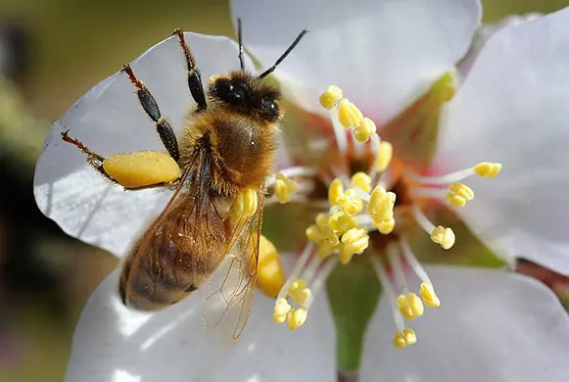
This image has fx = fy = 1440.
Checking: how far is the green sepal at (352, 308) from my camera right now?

Depth: 8.0 centimetres.

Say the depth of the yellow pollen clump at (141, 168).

The camera is 6.9 centimetres from the yellow pollen clump at (141, 168).

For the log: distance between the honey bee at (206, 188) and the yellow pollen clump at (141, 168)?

My estimate is 0.3 centimetres.

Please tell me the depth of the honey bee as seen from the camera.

Close to 6.8 centimetres.

